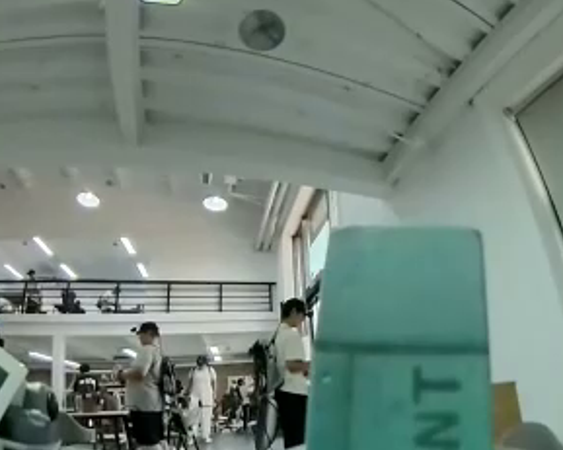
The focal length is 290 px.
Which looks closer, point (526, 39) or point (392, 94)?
point (526, 39)

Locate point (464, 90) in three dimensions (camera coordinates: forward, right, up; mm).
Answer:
(1566, 1026, 897)

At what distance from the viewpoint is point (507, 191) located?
1224 mm

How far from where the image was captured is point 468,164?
5.143 ft

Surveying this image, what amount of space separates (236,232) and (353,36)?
537.0 cm

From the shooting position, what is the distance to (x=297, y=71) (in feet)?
6.097

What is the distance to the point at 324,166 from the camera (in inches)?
90.81

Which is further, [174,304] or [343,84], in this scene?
[174,304]

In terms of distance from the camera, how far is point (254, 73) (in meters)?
1.886

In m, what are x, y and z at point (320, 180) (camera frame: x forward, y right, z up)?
(2.336, 0.286, 0.348)

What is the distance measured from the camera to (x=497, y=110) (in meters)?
1.448

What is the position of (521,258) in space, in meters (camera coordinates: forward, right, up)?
(1.082, 1.112, -0.106)

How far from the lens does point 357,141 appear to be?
2326mm

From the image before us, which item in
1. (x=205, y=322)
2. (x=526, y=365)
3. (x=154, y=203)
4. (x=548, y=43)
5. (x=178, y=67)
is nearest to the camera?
(x=526, y=365)

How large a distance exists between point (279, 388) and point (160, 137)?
1959mm

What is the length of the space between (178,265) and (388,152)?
4.961 m

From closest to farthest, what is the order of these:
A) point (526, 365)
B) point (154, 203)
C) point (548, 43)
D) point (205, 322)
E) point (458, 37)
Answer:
1. point (526, 365)
2. point (548, 43)
3. point (458, 37)
4. point (205, 322)
5. point (154, 203)

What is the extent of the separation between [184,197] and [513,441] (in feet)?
22.851

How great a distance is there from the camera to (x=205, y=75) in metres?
1.900

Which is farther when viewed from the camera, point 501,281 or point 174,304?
point 174,304

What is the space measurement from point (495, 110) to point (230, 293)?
215.66 inches

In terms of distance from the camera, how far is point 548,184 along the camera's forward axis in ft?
3.755

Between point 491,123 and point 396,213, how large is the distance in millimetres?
1089
